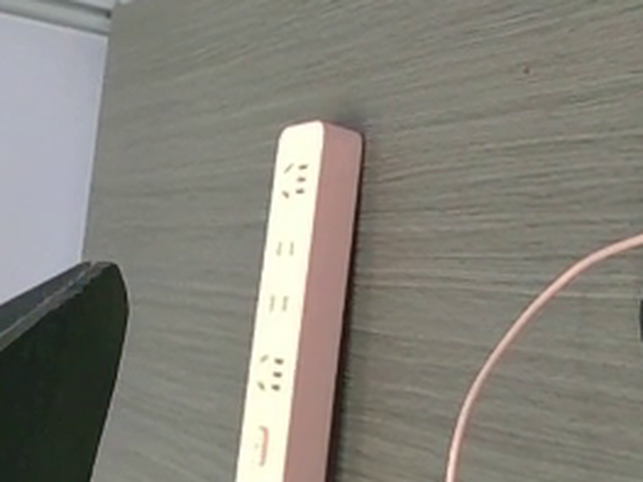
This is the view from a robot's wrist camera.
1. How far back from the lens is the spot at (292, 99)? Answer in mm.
565 mm
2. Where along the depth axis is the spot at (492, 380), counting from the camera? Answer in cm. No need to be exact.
40 cm
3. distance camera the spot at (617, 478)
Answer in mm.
343 mm
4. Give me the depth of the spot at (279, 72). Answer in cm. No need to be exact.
58 cm
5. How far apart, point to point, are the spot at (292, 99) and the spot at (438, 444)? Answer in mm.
232 mm
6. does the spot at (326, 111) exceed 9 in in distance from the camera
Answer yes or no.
yes
